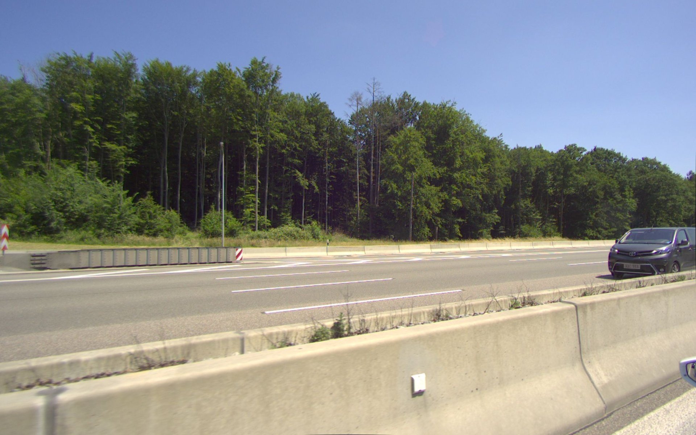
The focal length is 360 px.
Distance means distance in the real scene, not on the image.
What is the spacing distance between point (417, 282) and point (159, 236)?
35113mm

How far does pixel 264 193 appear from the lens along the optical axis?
6515cm

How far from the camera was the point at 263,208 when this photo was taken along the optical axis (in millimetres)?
64986

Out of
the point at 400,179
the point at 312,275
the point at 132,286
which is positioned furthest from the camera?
the point at 400,179

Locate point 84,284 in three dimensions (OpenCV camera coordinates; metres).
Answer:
(-8.86, 2.04, 11.87)

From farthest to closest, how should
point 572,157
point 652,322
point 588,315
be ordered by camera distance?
point 572,157 > point 652,322 > point 588,315

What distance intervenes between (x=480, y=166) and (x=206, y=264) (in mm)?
57598

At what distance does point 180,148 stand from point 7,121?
24.2 metres

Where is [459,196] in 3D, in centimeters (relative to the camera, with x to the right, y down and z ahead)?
(2018, -419, 6620)

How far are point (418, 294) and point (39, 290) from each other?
11079mm

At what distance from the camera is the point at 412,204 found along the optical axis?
5549cm

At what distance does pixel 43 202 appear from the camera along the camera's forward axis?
35.6 m

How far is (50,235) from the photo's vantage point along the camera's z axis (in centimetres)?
3573

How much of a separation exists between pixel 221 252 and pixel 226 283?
9.76 m

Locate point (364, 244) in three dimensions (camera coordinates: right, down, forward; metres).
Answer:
(1.27, 2.09, 32.17)

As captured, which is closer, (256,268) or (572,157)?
(256,268)

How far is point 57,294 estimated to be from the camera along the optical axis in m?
9.84

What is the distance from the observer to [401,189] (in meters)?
56.7

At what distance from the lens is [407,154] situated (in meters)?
56.7

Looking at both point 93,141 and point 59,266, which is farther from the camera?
point 93,141

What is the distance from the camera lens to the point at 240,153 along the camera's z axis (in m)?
76.4

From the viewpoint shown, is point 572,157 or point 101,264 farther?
point 572,157

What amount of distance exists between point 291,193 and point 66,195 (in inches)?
1657
